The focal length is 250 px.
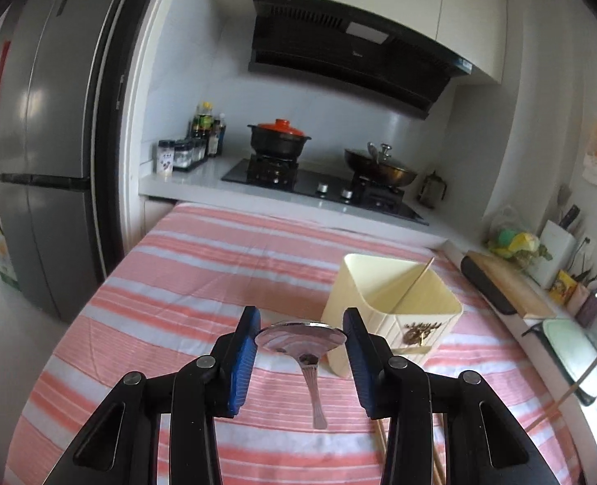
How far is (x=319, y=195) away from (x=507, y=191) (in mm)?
803

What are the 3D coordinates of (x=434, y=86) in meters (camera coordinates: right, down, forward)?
(0.620, -0.718, 0.880)

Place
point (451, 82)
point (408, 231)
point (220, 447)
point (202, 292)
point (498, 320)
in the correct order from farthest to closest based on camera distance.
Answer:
point (451, 82) > point (408, 231) > point (498, 320) > point (202, 292) > point (220, 447)

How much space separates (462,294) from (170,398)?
2.276 feet

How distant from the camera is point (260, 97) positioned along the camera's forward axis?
41.45 inches

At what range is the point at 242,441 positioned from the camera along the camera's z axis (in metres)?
0.195

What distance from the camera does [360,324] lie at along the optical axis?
0.348 ft

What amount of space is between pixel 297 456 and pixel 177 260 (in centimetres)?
37.7

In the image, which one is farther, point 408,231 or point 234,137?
point 234,137

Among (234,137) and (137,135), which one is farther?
(234,137)

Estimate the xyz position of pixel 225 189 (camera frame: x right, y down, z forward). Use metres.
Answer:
(-0.206, -0.149, 0.683)

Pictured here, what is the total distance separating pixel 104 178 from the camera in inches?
22.08

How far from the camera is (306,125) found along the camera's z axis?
1.128 metres

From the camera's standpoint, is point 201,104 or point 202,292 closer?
point 202,292

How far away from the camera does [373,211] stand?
2.711ft

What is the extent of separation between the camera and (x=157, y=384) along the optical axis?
0.069 m

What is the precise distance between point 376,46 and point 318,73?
286mm

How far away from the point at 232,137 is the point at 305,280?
0.930m

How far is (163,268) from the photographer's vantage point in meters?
0.403

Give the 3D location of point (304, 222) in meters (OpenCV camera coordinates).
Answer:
(0.016, -0.055, 0.714)

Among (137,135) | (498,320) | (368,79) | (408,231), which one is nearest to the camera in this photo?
(498,320)

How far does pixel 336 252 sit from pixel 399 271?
245 mm

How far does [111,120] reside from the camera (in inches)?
19.14
